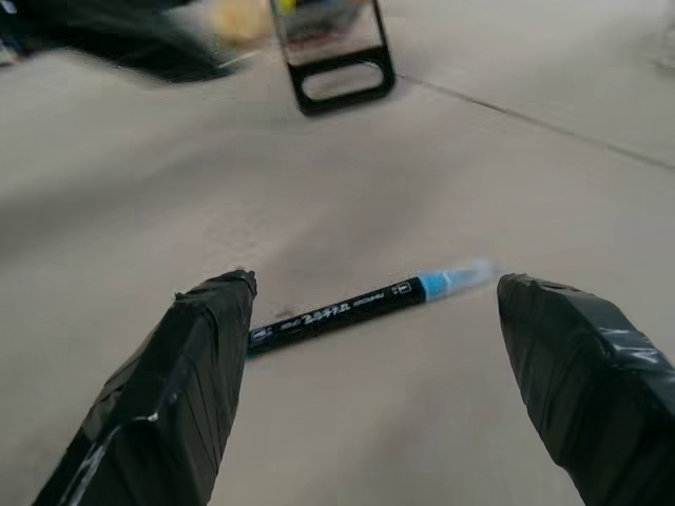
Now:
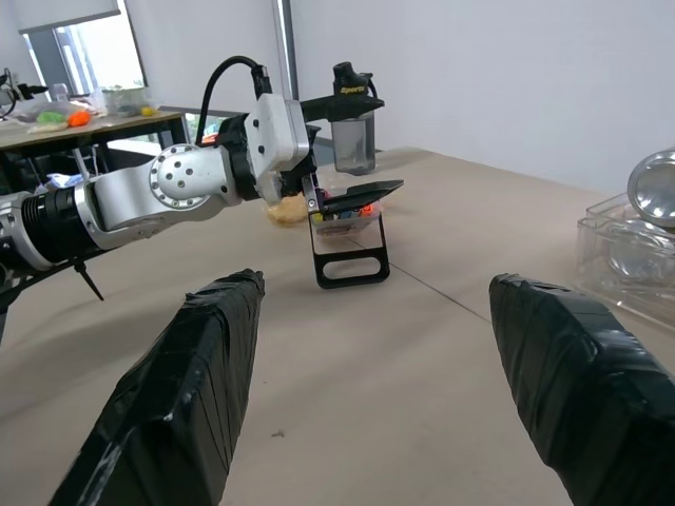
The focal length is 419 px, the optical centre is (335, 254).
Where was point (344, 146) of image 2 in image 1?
out of view
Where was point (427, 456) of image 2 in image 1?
hidden
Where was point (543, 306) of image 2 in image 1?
on the gripper
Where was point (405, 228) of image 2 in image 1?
[402, 28]
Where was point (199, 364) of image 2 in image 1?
on the gripper
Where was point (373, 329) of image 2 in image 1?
[389, 156]
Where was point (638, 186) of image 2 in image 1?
out of view
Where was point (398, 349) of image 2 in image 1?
[430, 177]
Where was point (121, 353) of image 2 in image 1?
[36, 241]
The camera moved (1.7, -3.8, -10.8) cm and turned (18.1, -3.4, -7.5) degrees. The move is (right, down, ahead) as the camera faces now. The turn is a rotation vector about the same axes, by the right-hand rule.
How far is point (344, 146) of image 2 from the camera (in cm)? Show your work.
In image 1: out of view, so can't triangulate
Depth by eye ≈ 75.2 cm
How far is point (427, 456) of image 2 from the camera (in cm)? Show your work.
In image 1: hidden, so can't triangulate
Depth by eye ≈ 25.0 cm
